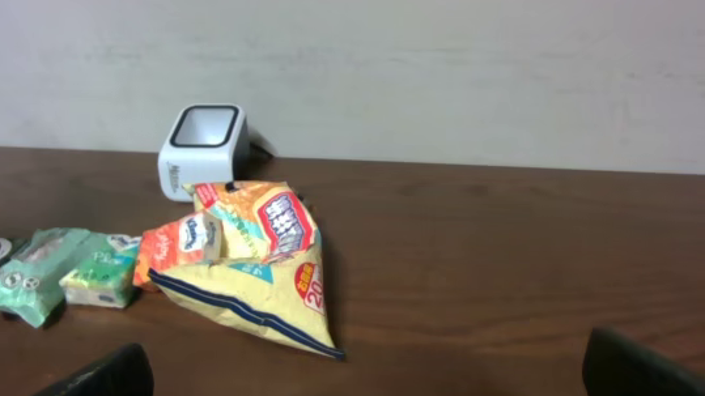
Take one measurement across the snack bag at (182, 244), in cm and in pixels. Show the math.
Real size ≈ 7.8 cm
Edge pixels: (135, 268), (219, 226)
Size in the image = √((219 - 135)² + (268 - 226)²) = 94 px
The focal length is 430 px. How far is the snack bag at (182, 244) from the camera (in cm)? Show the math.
Depth = focal length · real size / size in the image = 430 · 7.8 / 94 = 35.7 cm
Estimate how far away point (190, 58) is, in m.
0.566
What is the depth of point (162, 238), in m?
0.361
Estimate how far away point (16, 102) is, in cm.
62.9
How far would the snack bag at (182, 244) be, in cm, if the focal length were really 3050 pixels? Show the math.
Depth = focal length · real size / size in the image = 3050 · 7.8 / 94 = 253.1 cm
